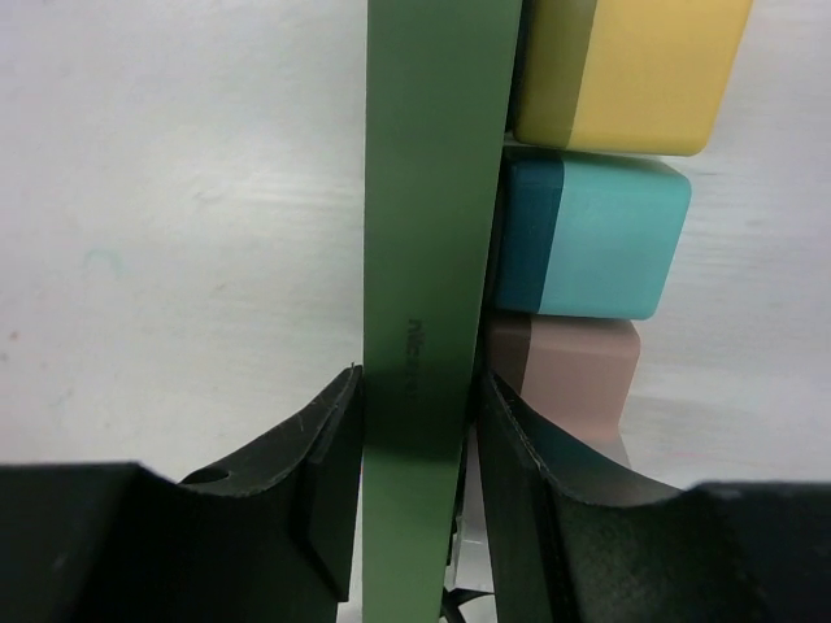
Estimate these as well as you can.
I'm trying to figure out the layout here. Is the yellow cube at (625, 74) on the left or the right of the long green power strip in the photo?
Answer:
right
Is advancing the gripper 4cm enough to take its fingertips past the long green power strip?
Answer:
yes
